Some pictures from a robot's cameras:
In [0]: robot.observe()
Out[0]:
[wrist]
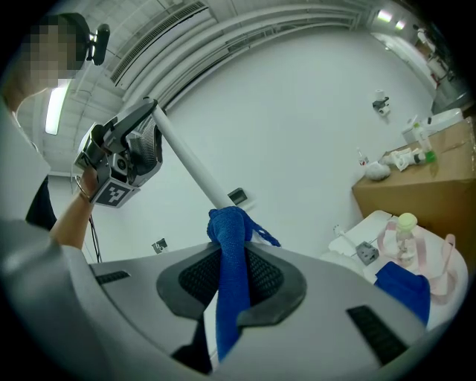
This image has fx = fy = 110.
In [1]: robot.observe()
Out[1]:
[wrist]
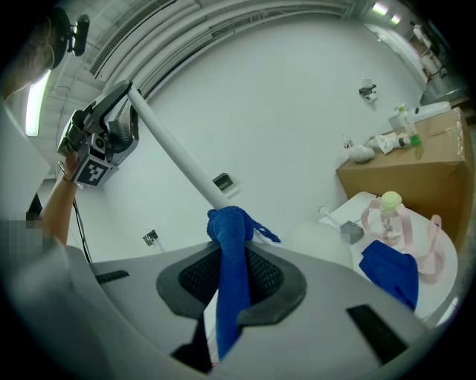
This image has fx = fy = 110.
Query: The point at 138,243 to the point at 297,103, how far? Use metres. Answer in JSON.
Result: {"value_m": 2.616}
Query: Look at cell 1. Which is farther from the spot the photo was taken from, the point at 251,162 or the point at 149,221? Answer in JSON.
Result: {"value": "point at 149,221"}
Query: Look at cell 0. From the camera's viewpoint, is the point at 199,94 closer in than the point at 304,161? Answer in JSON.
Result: {"value": false}
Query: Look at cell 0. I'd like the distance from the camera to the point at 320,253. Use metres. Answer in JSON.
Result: {"value_m": 0.695}
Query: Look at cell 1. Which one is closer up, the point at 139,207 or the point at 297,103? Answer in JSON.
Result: {"value": "point at 297,103"}
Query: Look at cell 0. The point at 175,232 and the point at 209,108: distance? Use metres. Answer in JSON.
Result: {"value_m": 1.427}
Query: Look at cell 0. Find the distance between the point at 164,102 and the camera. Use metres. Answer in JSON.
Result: {"value_m": 1.173}
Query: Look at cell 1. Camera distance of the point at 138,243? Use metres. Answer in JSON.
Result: {"value_m": 1.301}
